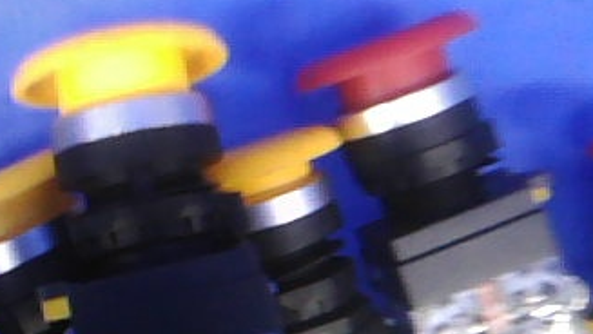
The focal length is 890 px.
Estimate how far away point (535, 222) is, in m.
0.174
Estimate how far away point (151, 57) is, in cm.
14.5
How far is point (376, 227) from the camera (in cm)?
18.9
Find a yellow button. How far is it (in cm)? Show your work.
Location: (104, 66)
Edge pixels: (12, 85), (224, 43)
Span in the image = sqrt((224 - 12)^2 + (85 - 43)^2) = 216 px
Physical span ≈ 3.8 cm
Depth = focal length * physical span / span in the image = 890 * 3.8 / 216 = 15.7 cm
